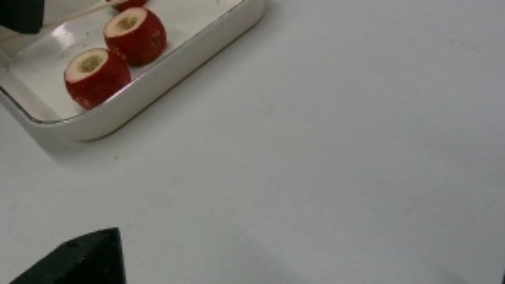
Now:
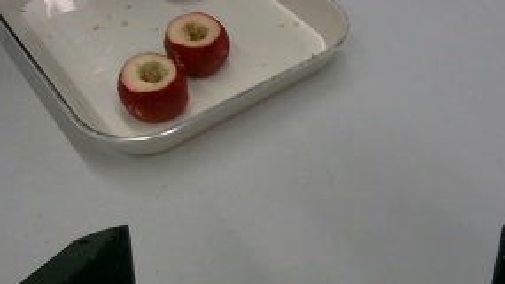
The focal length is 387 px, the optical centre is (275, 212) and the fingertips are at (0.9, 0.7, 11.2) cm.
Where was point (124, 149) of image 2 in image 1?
[79, 136]
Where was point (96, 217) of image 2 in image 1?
[62, 198]
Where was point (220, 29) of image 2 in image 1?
[147, 13]
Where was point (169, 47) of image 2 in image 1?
[108, 43]
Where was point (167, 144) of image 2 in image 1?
[115, 122]
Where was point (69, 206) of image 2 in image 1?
[40, 195]
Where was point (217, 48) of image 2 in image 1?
[147, 30]
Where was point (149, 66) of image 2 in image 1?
[89, 61]
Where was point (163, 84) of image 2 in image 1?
[97, 68]
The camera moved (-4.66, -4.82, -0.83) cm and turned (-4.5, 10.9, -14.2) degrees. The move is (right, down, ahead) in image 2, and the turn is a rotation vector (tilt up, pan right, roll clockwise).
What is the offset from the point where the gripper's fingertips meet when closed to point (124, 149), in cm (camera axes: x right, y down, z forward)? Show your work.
Same point in image 1: (79, 136)
Lens distortion: small
With the camera's turn undone = (79, 136) rotated by (4.5, -10.9, 14.2) degrees = (3, 29)
Disparity in x = 3 - 124 = -121 px
Pixels from centre = 3 - 275 = -272 px
Depth = (focal length * move right - pixels from centre * move ahead) / disparity = (387 * (-4.66) - (-272) * (-0.83)) / (-121) = (-1803.42 - 225.76) / (-121) = -2029.18 / (-121) = 16.8 cm
Right of the camera = (x - centre x) * depth / focal length = (124 - 275) * 16.8 / 387 = -6.6 cm
Down from the camera = (y - centre y) * depth / focal length = (149 - 212) * 16.8 / 387 = -2.7 cm
Offset = (right, down, depth) - fingertips = (-6.6, -2.7, 16.8) - (0.9, 0.7, 11.2) = (-7.5, -3.4, 5.6) cm
Between the fingers? no
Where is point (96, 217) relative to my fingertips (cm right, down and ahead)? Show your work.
Same point in image 1: (62, 198)
Lens distortion: small
With the camera's turn undone = (62, 198) rotated by (4.5, -10.9, 14.2) degrees = (-33, 94)
Disparity in x = -33 - 96 = -129 px
Pixels from centre = -33 - 275 = -308 px
Depth = (focal length * move right - pixels from centre * move ahead) / disparity = (387 * (-4.66) - (-308) * (-0.83)) / (-129) = (-1803.42 - 255.64) / (-129) = -2059.06 / (-129) = 16.0 cm
Right of the camera = (x - centre x) * depth / focal length = (96 - 275) * 16.0 / 387 = -7.4 cm
Down from the camera = (y - centre y) * depth / focal length = (217 - 212) * 16.0 / 387 = 0.2 cm
Offset = (right, down, depth) - fingertips = (-7.4, 0.2, 16.0) - (0.9, 0.7, 11.2) = (-8.3, -0.5, 4.8) cm
Between the fingers? no
